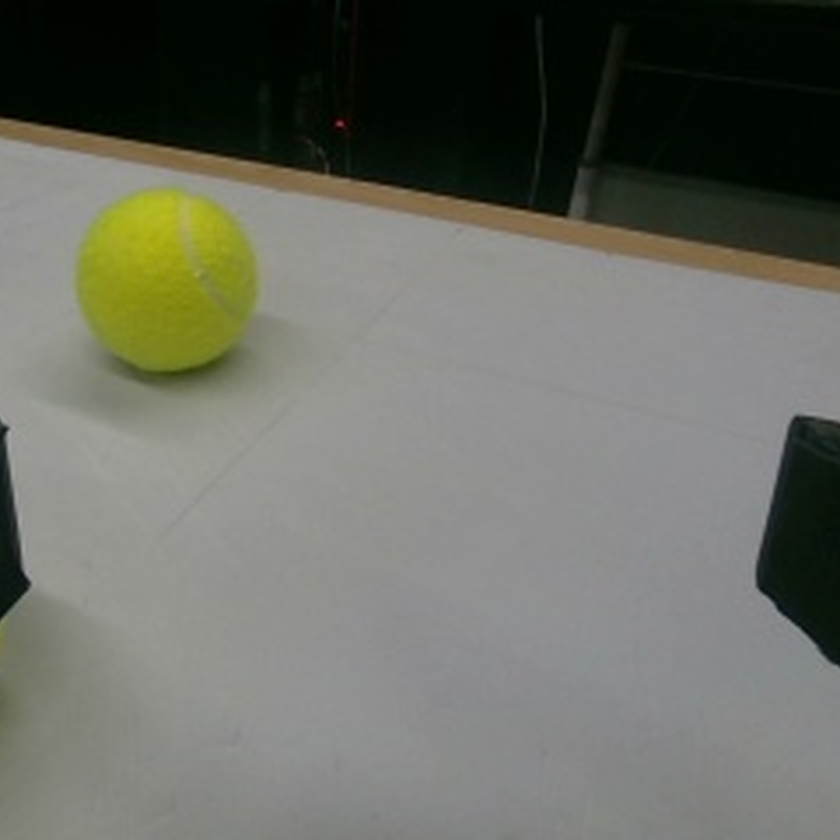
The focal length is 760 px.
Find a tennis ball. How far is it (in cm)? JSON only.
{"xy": [169, 271], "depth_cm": 24.8}
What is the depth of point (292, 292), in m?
0.35
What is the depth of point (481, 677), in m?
0.18
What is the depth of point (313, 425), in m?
0.26
